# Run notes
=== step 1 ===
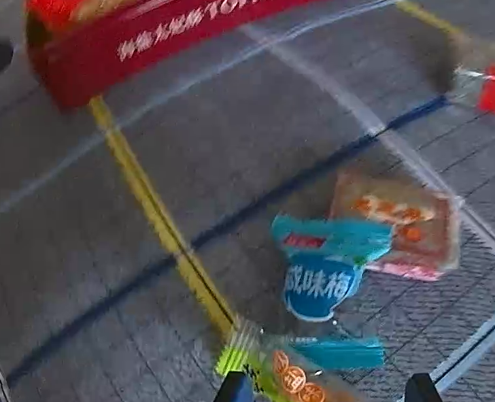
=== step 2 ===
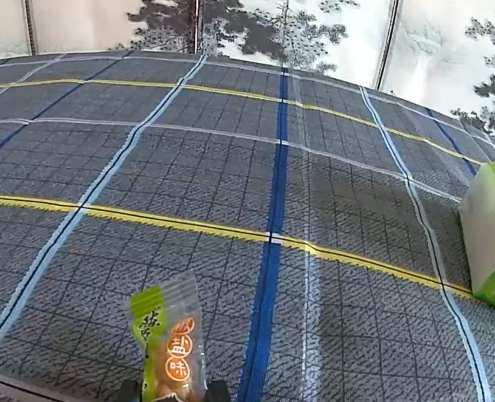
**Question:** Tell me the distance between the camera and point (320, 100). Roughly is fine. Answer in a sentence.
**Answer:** The depth is 394 mm.

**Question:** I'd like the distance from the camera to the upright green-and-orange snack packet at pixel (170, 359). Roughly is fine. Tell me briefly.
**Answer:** Approximately 103 mm.

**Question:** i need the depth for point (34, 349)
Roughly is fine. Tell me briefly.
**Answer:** Approximately 118 mm.

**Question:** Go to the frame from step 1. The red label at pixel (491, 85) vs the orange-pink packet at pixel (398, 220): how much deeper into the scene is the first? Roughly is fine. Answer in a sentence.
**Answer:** Depth difference is 36 mm.

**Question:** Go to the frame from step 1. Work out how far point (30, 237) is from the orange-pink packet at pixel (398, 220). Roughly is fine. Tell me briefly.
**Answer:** Roughly 180 mm.

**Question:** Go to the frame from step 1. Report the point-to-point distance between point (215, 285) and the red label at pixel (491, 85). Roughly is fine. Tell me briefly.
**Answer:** About 168 mm, straight-line.

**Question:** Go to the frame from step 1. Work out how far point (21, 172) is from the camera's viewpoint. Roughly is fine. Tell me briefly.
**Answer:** Somewhere near 224 mm.

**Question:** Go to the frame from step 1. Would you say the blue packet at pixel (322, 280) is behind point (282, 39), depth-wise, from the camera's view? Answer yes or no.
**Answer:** No

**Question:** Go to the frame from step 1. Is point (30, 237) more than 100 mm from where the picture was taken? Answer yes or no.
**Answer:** Yes

